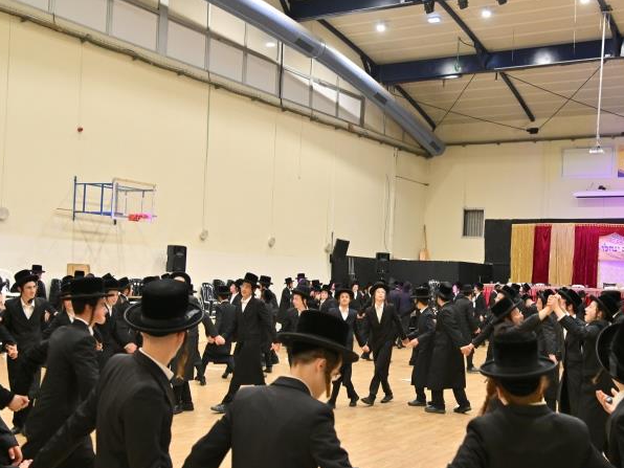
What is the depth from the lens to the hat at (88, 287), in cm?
495.0
